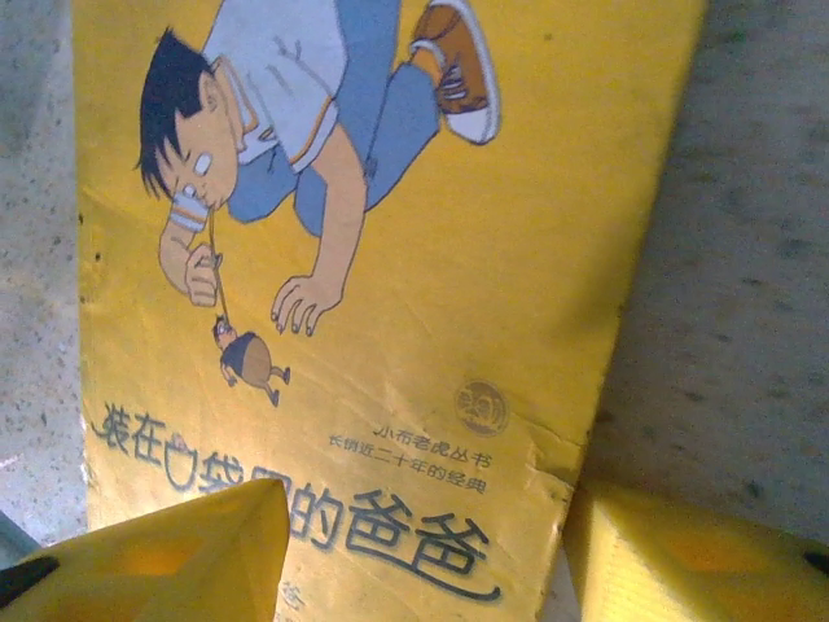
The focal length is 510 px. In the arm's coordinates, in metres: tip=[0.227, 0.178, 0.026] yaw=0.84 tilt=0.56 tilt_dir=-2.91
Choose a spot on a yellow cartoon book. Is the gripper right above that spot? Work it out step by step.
Yellow cartoon book: pixel (389, 259)
Going straight down, the gripper lands at: (431, 496)
Gap right in the picture ≈ -0.007 m
Gap up in the picture ≈ 0.044 m
Picture right, in the arm's axes = (cos(yaw), sin(yaw)) = (cos(0.84), sin(0.84)) = (0.667, 0.745)
Picture up, in the arm's axes = (-sin(yaw), cos(yaw)) = (-0.745, 0.667)
Move = gap right × picture right + gap up × picture up = -0.007 × (0.667, 0.745) + 0.044 × (-0.745, 0.667) = (-0.037, 0.024) m
Target = tip + move = (0.227, 0.178) + (-0.037, 0.024) = (0.190, 0.202) m
Distance to move = √((-0.037)² + 0.024²) = 0.044 m
Lined up (within 0.02 m)? 0.044 ≥ 0.02, so no
